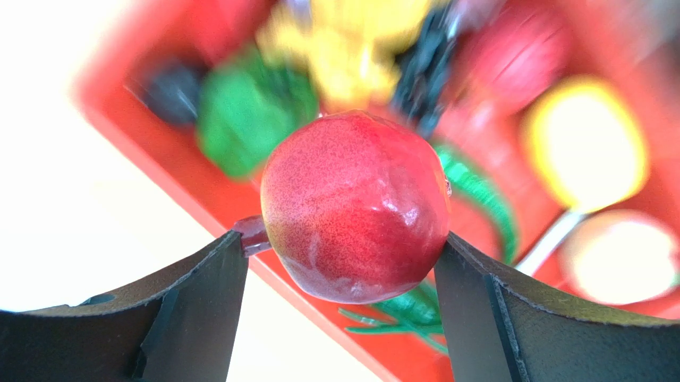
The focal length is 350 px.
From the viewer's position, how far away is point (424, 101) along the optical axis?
0.261m

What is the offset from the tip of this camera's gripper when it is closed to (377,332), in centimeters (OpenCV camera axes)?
(3.0, 10.2, 15.0)

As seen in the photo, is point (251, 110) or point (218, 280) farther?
point (251, 110)

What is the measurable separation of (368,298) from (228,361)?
0.053 meters

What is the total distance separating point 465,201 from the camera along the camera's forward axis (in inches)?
12.53

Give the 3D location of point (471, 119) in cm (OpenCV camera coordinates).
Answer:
(10.6, -6.3, 28.8)

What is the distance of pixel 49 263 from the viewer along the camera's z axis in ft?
1.170

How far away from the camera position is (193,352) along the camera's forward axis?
90 millimetres

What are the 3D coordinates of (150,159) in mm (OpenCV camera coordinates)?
(-131, -23, 230)

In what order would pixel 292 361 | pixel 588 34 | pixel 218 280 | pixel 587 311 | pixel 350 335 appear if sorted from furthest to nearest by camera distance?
pixel 292 361 → pixel 350 335 → pixel 588 34 → pixel 218 280 → pixel 587 311

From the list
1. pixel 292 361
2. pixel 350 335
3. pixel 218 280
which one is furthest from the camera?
pixel 292 361

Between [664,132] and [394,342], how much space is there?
0.263 meters

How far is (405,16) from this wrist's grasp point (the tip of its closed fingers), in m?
0.141

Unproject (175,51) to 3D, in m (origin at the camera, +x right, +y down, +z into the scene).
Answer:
(-0.120, -0.101, 0.241)

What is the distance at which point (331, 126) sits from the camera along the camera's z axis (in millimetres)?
119

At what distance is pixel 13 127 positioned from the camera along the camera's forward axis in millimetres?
302

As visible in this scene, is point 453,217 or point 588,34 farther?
point 453,217

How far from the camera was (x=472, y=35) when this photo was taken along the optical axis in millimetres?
231

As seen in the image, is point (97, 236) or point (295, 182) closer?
point (295, 182)

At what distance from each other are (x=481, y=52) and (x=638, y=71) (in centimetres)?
9.3

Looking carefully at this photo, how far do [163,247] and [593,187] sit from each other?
0.384 m

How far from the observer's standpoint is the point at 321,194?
0.362ft

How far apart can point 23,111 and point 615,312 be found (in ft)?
1.360

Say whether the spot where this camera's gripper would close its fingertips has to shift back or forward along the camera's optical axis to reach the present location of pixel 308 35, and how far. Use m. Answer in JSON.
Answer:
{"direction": "forward", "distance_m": 0.071}

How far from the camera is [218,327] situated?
10.7 cm

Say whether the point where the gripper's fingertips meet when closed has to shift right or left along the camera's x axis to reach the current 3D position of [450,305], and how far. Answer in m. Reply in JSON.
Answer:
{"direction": "right", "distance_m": 0.038}

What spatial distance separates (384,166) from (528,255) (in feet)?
0.948
